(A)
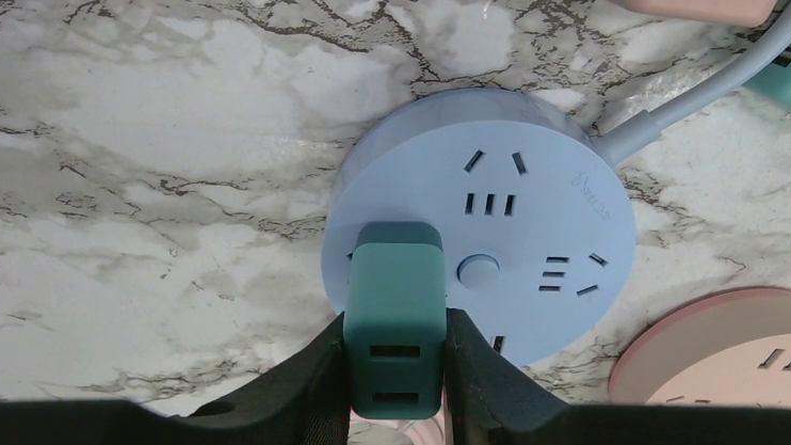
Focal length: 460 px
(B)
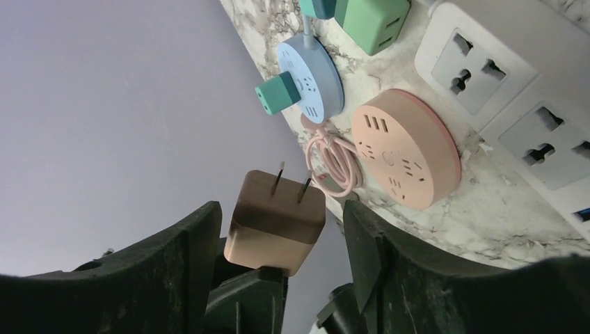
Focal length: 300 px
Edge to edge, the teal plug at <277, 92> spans 0.049 m.
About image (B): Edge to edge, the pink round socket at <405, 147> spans 0.098 m.
